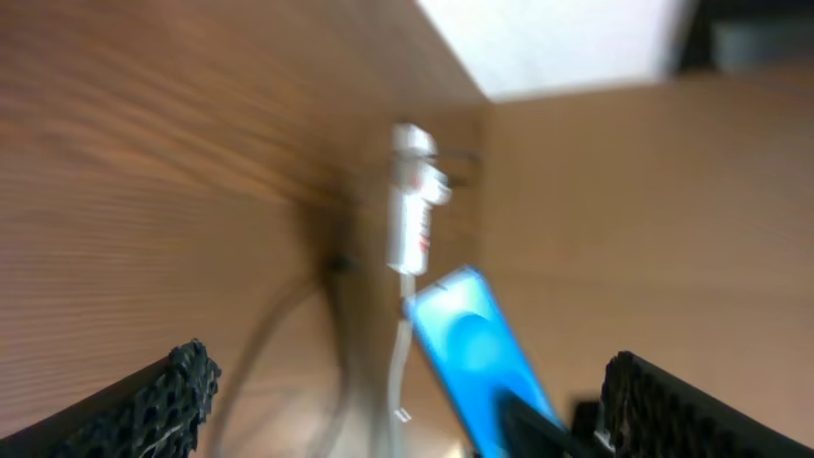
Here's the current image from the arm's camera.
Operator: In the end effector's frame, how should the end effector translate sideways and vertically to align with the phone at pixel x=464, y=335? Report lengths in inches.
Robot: Go 1.6 in to the right and 5.2 in down.
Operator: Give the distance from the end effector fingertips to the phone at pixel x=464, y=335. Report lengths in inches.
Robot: Looks like 8.6 in.
